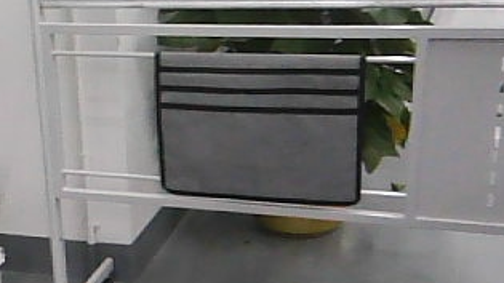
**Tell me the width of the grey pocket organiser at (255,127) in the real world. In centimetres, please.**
It measures about 39 cm.

